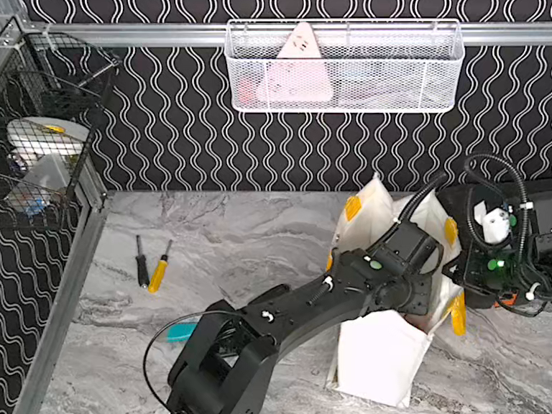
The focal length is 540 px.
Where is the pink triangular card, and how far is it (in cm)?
(296, 75), 88.1 cm
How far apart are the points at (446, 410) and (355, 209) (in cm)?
37.7
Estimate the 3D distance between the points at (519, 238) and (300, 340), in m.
0.308
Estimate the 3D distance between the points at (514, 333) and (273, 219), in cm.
54.3
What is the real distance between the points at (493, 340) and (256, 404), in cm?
57.8
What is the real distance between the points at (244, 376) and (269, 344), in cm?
3.9
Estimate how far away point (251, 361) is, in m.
0.531
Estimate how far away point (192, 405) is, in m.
0.565
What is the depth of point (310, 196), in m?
1.249
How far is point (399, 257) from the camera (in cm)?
74.3
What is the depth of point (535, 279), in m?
0.629
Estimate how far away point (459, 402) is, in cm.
92.2
